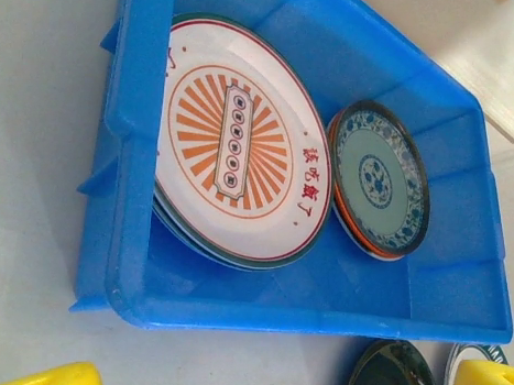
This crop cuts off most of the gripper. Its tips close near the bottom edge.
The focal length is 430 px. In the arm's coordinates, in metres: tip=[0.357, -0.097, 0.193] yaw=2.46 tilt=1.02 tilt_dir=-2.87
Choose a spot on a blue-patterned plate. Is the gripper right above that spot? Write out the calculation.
Blue-patterned plate: pixel (378, 167)
Where the gripper would land: (41, 375)
Offset right in the image ~ 0.271 m
Offset up in the image ~ 0.189 m
Image right, in the arm's axes = (cos(yaw), sin(yaw)) = (cos(2.46), sin(2.46)) = (-0.777, 0.630)
Image up, in the arm's axes = (-sin(yaw), cos(yaw)) = (-0.630, -0.777)
Move = offset right * image right + offset up * image up = 0.271 * (-0.777, 0.630) + 0.189 * (-0.630, -0.777) = (-0.330, 0.024) m
New position = tip + move = (0.357, -0.097) + (-0.330, 0.024) = (0.027, -0.073) m
Length of the move = sqrt((-0.330)**2 + 0.024**2) = 0.331 m
Lined up (within 0.02 m)? 0.331 >= 0.02, so no
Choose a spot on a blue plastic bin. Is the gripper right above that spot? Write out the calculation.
Blue plastic bin: pixel (444, 294)
Where the gripper would land: (41, 375)
Offset right in the image ~ 0.340 m
Offset up in the image ~ 0.068 m
Image right, in the arm's axes = (cos(yaw), sin(yaw)) = (cos(2.46), sin(2.46)) = (-0.777, 0.630)
Image up, in the arm's axes = (-sin(yaw), cos(yaw)) = (-0.630, -0.777)
Move = offset right * image right + offset up * image up = 0.340 * (-0.777, 0.630) + 0.068 * (-0.630, -0.777) = (-0.307, 0.161) m
New position = tip + move = (0.357, -0.097) + (-0.307, 0.161) = (0.050, 0.064) m
Length of the move = sqrt((-0.307)**2 + 0.161**2) = 0.347 m
Lined up (within 0.02 m)? 0.347 >= 0.02, so no
